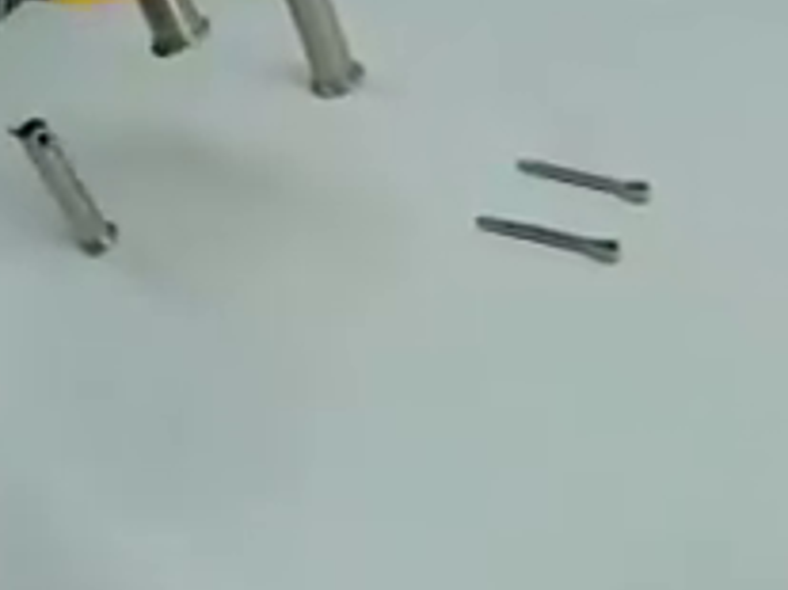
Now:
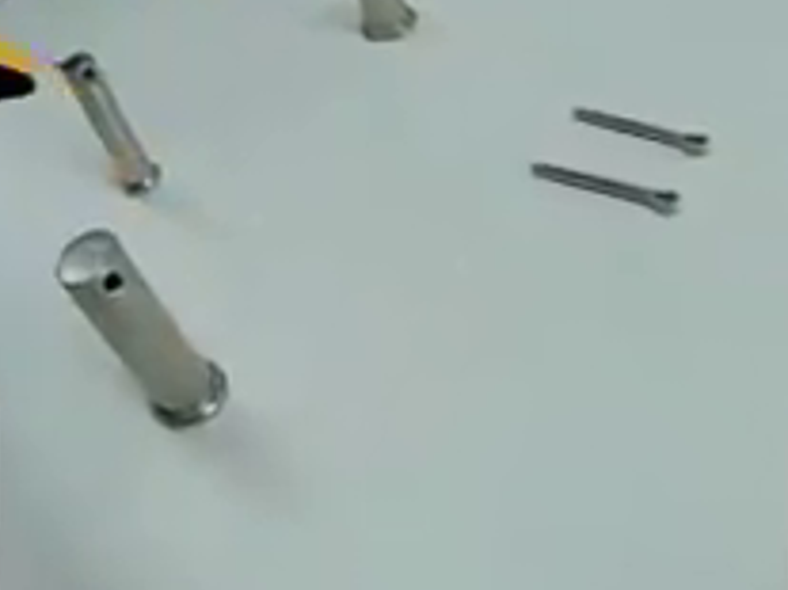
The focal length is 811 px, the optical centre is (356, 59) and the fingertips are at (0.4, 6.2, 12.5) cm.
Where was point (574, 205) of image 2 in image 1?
[519, 257]
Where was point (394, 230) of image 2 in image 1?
[343, 285]
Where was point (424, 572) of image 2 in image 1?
out of view
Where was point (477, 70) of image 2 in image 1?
[425, 123]
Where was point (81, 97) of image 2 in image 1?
[37, 161]
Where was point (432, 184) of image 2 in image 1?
[379, 239]
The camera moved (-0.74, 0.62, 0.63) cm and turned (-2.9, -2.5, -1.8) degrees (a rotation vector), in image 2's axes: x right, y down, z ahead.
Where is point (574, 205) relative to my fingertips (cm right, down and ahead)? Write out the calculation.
Same point in image 1: (519, 257)
Lens distortion: too large to triangulate
Depth ≈ 24.9 cm
Right of the camera ≈ 6.9 cm
Down from the camera ≈ 4.7 cm
Offset = (right, down, depth) - fingertips = (6.9, 4.7, 24.9) - (0.4, 6.2, 12.5) = (6.5, -1.5, 12.4) cm
Between the fingers? no
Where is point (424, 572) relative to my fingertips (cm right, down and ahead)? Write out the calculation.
Same point in image 1: out of view, so can't triangulate
Depth ≈ 16.0 cm
Right of the camera ≈ 1.6 cm
Down from the camera ≈ 11.9 cm
Offset = (right, down, depth) - fingertips = (1.6, 11.9, 16.0) - (0.4, 6.2, 12.5) = (1.2, 5.7, 3.5) cm
Between the fingers? no
